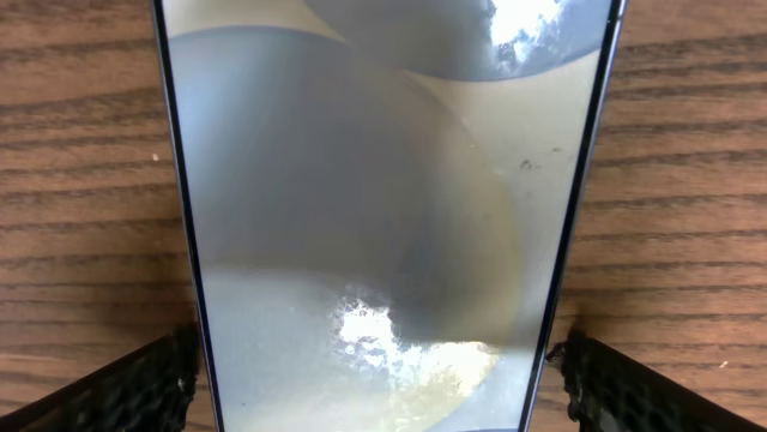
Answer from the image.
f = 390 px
Gripper needs to face the phone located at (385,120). What's the shift across and up/down? Roughly is fine.
Answer: right: 0 in and up: 2 in
How far away from the viewer does the phone sit? Roughly is fine.
Answer: about 3 in
